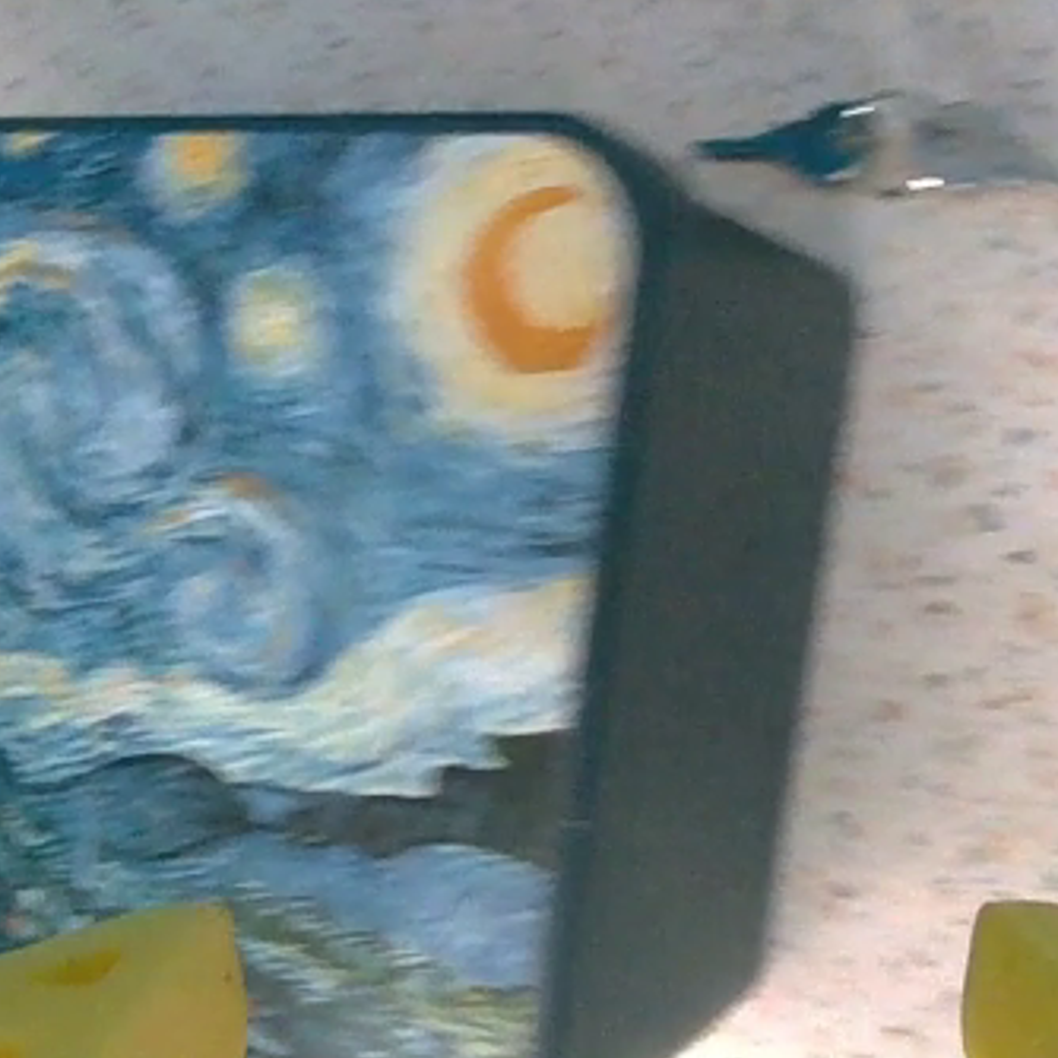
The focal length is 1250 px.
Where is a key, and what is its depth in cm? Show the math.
Location: (888, 140)
Opposite edges: (910, 195), (912, 97)
Size in the image = √((912 - 910)² + (195 - 97)²) = 98 px
Real size ≈ 1.5 cm
Distance from the camera = focal length × real size / size in the image = 1250 × 1.5 / 98 = 19.1 cm
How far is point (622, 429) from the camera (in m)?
0.128
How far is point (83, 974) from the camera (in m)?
0.079
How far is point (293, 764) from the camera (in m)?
0.150
